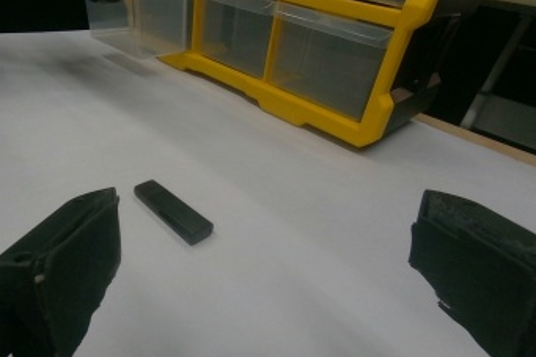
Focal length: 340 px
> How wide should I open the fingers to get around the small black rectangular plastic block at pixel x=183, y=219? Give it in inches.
The breadth of the small black rectangular plastic block at pixel x=183, y=219 is about 0.7 in.
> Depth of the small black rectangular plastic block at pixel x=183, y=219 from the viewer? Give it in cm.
From where the picture was taken, the small black rectangular plastic block at pixel x=183, y=219 is about 20.5 cm away.
